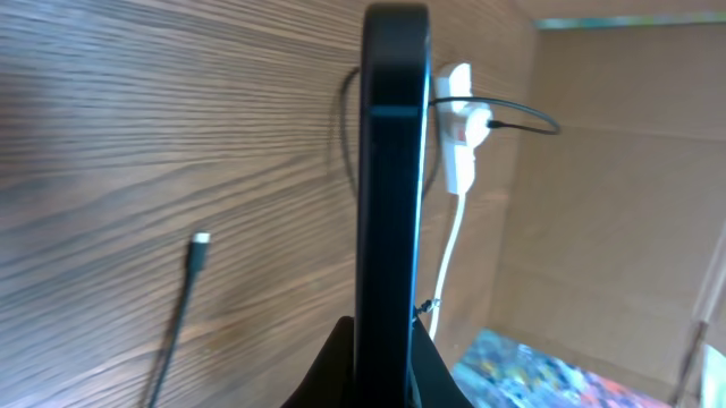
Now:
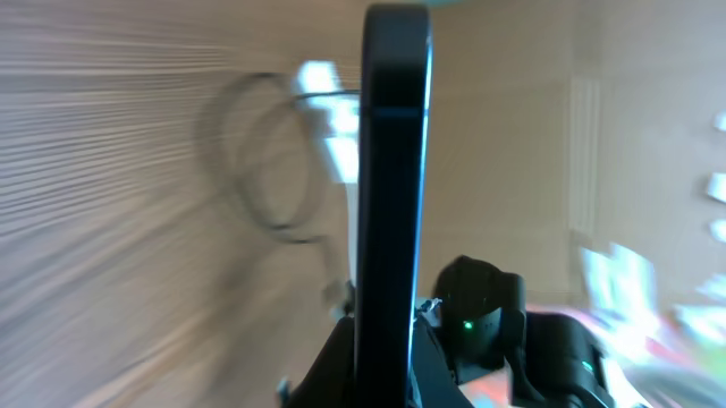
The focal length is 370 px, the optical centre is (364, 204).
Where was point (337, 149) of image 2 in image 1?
[457, 157]
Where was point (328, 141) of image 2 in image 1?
[454, 147]
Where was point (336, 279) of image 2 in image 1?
[419, 287]
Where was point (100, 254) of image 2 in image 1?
[232, 200]
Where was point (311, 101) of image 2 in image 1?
[454, 104]
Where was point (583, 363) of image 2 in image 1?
out of view
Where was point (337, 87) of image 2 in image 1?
[470, 93]
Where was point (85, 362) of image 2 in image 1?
[195, 293]
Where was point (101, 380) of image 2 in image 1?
[202, 314]
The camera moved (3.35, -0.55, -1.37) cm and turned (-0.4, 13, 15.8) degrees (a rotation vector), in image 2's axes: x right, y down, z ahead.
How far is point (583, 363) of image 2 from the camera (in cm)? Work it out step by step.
Match in image 1: out of view, so can't triangulate
Depth by eye ≈ 31.4 cm
